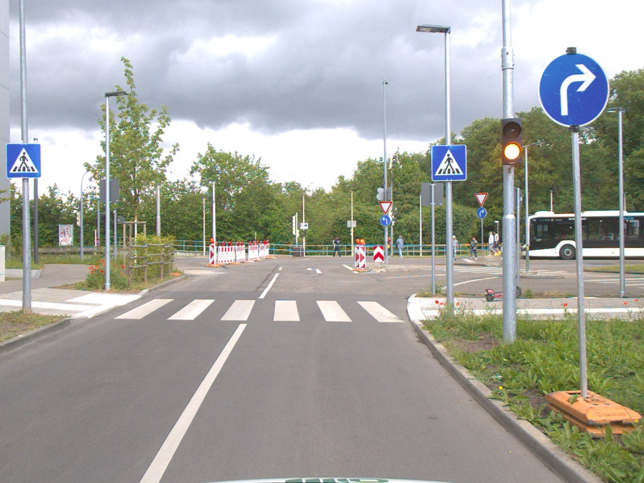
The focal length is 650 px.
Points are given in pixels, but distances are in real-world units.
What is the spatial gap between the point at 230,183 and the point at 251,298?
176 feet

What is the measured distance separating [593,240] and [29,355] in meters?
40.7

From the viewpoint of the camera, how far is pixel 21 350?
8752mm

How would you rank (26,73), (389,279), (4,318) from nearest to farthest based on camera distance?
(4,318)
(26,73)
(389,279)

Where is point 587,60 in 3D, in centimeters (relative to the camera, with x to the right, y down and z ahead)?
(202, -132, 500)

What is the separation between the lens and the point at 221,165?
67.6 metres

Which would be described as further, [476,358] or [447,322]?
[447,322]

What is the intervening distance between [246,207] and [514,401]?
63338 millimetres

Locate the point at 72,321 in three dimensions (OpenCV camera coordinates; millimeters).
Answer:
(-4249, 1300, 10951)

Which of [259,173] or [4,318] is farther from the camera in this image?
[259,173]

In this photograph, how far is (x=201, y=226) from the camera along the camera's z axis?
66983mm

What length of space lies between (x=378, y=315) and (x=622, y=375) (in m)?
6.78

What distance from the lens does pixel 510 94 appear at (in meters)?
8.99

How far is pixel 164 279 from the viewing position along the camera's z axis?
21.9m

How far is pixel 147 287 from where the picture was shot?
60.3ft

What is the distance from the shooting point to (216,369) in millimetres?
7655

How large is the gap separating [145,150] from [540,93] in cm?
1796

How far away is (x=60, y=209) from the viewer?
6809 cm

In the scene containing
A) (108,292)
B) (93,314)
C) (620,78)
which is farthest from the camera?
(108,292)

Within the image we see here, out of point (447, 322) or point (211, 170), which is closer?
point (447, 322)

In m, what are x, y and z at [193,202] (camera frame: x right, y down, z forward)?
(-14.21, -4.15, 71.68)

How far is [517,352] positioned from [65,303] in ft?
32.3

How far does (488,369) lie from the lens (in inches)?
292
